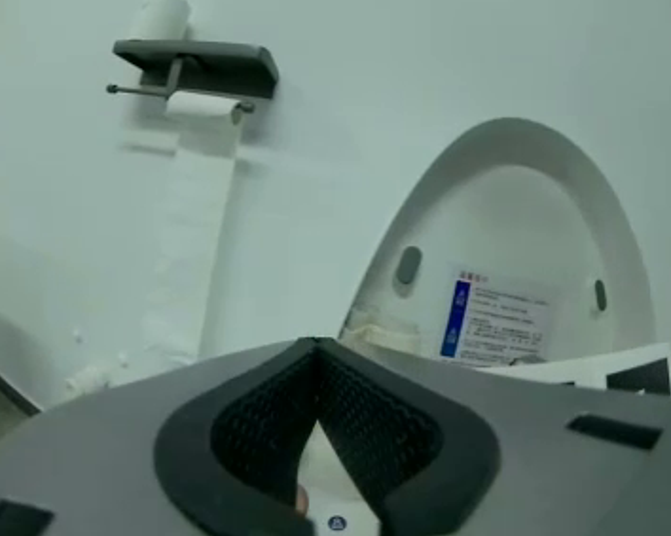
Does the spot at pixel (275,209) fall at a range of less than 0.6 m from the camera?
Yes.
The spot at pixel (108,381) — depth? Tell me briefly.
It's roughly 0.543 m from the lens.
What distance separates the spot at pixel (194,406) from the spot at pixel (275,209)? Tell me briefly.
I'd say 0.401 m.
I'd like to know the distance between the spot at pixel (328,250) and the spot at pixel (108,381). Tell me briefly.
Estimated: 0.590 m.
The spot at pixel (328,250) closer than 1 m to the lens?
Yes.
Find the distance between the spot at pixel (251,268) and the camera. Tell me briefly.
About 0.466 m.
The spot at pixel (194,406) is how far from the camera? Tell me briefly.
Maybe 0.068 m.
